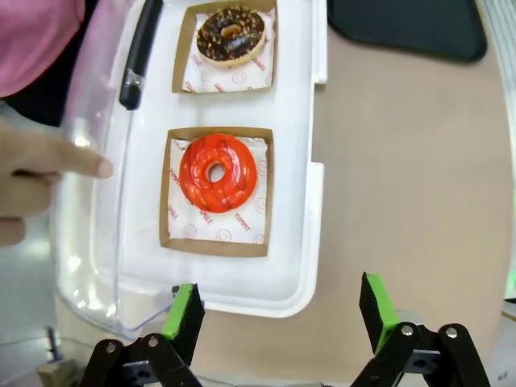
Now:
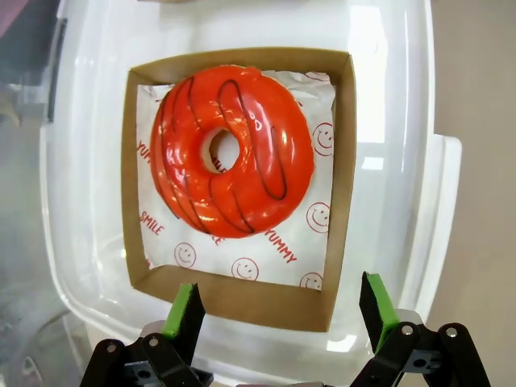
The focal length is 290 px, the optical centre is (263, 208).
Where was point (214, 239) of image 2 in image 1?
[207, 220]
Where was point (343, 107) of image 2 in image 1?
[271, 153]
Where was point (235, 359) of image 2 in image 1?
[217, 293]
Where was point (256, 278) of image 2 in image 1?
[230, 240]
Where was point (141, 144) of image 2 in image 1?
[171, 169]
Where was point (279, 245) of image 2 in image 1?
[241, 221]
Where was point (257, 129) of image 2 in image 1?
[233, 161]
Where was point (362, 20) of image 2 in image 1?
[282, 111]
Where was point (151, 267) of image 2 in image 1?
[170, 237]
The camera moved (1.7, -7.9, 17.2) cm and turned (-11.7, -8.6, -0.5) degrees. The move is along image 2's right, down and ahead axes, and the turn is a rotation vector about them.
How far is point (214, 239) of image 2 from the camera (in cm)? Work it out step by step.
Same point in image 1: (207, 220)
Lens distortion: small
Without the rotation = (207, 220) rotated by (11.7, 8.6, 0.5) degrees = (251, 160)
Disparity in y = 160 - 239 = -79 px
Pixels from centre = 160 - 208 = -48 px
Depth = (focal length × move down - pixels from centre × move ahead) / disparity = (290 × (-7.9) - (-48) × 17.2) / (-79) = (-2291 - (-825.6)) / (-79) = -1465.4 / (-79) = 18.5 cm
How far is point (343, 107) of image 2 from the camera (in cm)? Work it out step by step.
Same point in image 1: (271, 153)
Lens distortion: too large to triangulate
Estimated depth ≈ 13.5 cm
